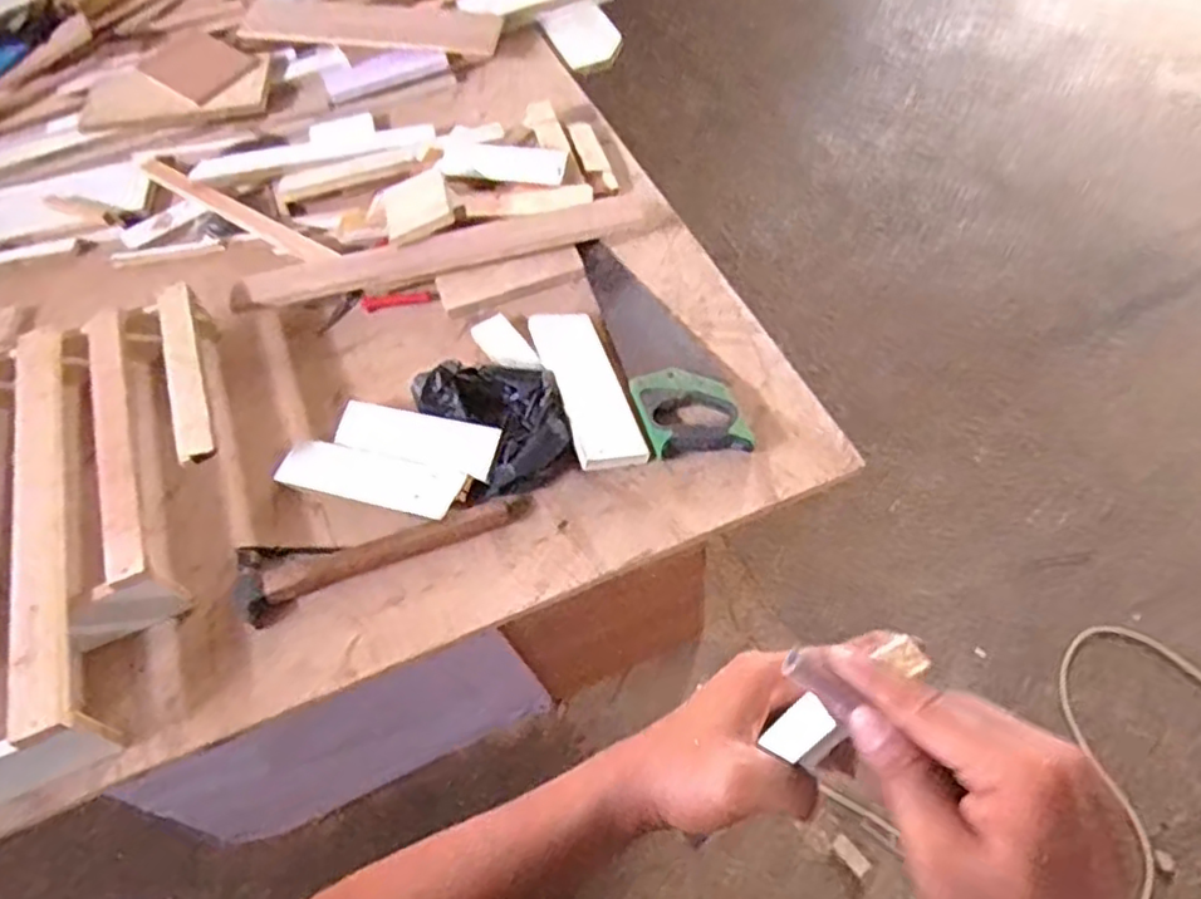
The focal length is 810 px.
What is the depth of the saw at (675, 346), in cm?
106.9
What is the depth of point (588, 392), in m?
1.012
